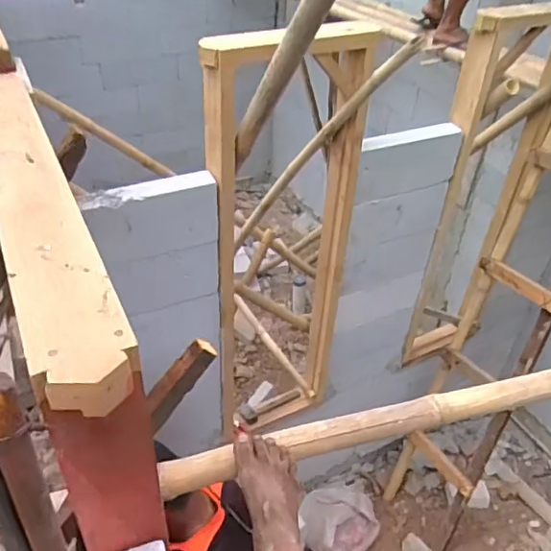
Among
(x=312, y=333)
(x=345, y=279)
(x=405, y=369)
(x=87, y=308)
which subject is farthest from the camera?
(x=405, y=369)

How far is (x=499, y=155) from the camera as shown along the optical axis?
2.681 metres

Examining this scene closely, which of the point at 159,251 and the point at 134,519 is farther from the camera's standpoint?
the point at 159,251

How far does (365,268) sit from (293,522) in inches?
50.58

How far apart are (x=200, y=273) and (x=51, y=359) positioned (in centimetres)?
112.9

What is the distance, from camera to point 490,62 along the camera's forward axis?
1.708m

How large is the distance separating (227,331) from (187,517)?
71.1cm

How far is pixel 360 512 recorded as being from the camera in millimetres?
2579

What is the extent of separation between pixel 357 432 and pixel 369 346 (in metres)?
1.353

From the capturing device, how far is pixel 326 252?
6.321 ft

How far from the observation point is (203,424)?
6.585ft

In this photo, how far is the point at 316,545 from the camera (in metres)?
2.487

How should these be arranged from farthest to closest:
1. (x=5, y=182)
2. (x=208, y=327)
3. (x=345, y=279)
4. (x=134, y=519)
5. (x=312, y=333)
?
(x=312, y=333), (x=345, y=279), (x=208, y=327), (x=5, y=182), (x=134, y=519)

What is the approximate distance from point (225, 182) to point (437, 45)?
144.8 centimetres

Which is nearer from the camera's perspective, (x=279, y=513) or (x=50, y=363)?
(x=50, y=363)

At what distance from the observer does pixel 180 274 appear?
5.387 feet

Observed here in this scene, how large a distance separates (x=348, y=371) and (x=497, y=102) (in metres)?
1.129

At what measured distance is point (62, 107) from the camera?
6.415 feet

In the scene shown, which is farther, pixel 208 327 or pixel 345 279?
pixel 345 279

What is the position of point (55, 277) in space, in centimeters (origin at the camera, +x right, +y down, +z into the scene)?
(-25.0, 0.3, 64.0)

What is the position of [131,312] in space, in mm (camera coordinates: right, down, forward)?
(-414, 107, 1628)

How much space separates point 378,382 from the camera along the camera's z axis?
7.864 feet

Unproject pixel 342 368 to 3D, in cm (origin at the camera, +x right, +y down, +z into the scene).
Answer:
(26.5, 36.8, 223.9)
